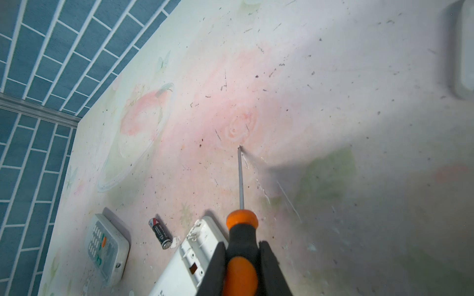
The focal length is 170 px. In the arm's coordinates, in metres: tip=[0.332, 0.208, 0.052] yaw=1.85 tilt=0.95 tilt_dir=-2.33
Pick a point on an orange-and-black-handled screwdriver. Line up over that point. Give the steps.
Orange-and-black-handled screwdriver: at (242, 220)
Going straight down, the gripper lands at: (272, 240)
Error right in the picture ≈ 0.003 m
Error up in the picture ≈ 0.015 m
Picture right, in the arm's axes = (cos(yaw), sin(yaw)) = (cos(1.85), sin(1.85)) = (-0.276, 0.961)
Picture up, in the arm's axes = (-sin(yaw), cos(yaw)) = (-0.961, -0.276)
Move = error right × picture right + error up × picture up = 0.003 × (-0.276, 0.961) + 0.015 × (-0.961, -0.276) = (-0.015, -0.001) m
New position = tip + move = (0.332, 0.208) + (-0.015, -0.001) = (0.317, 0.207) m
Distance to move = √((-0.015)² + (-0.001)²) = 0.015 m
Lined up before moving (within 0.02 m)? 0.015 < 0.02, so yes
